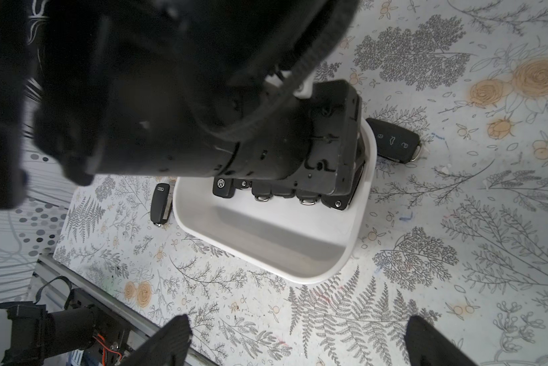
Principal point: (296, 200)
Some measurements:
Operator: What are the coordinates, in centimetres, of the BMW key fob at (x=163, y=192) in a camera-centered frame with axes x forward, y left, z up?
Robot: (38.0, 22.5, 1.2)
